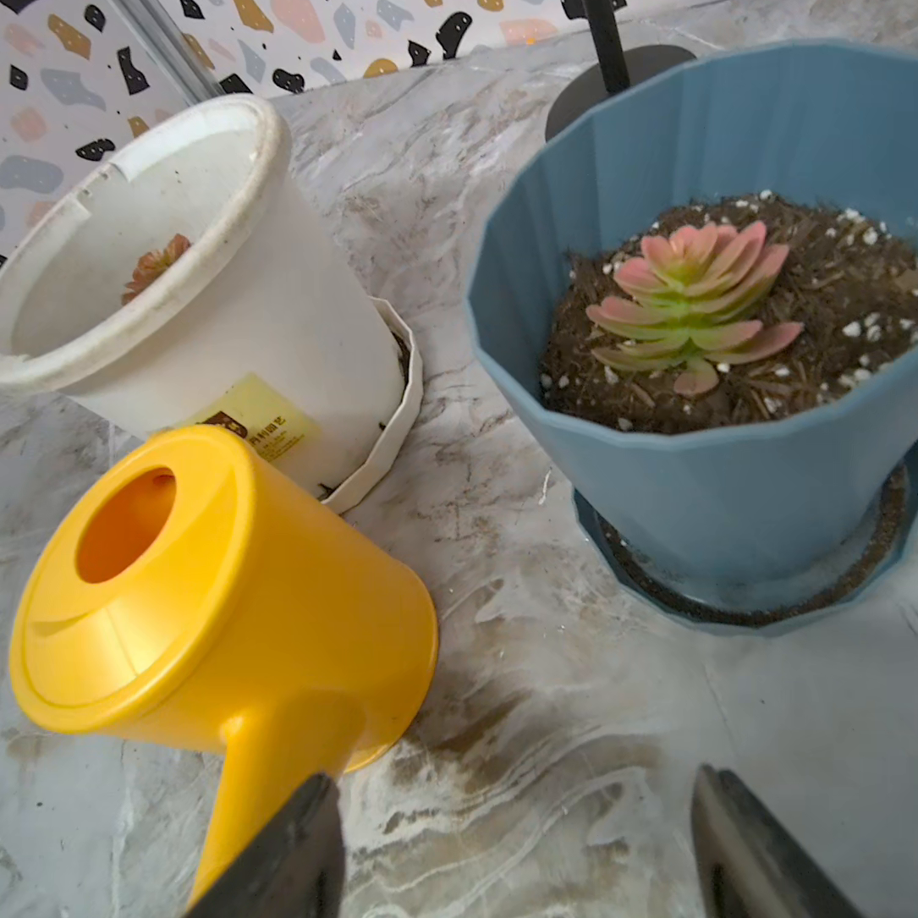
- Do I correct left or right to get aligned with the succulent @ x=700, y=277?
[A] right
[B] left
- A
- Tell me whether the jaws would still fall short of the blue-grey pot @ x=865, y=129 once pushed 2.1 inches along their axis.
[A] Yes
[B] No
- A
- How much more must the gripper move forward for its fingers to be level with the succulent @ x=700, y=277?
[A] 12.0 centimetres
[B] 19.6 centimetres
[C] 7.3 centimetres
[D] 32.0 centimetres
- A
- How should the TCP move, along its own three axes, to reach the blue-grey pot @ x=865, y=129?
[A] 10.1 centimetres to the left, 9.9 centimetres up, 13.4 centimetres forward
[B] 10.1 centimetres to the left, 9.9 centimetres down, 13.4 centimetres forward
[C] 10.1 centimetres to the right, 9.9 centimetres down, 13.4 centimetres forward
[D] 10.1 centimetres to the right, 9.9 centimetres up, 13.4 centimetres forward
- D
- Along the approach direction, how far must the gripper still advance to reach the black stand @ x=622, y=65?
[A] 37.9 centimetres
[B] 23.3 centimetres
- A
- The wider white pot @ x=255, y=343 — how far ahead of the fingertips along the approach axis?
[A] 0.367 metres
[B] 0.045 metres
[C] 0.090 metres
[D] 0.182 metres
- D
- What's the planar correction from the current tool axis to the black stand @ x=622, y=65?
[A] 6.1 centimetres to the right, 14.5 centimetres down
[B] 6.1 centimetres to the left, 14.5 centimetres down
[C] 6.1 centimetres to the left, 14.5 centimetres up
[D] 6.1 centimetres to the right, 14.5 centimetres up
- D
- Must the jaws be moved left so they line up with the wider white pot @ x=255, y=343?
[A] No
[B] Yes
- B
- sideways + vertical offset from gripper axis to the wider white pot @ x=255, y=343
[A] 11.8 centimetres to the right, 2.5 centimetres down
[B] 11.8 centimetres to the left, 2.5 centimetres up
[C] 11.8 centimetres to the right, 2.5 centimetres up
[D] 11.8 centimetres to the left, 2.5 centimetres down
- B
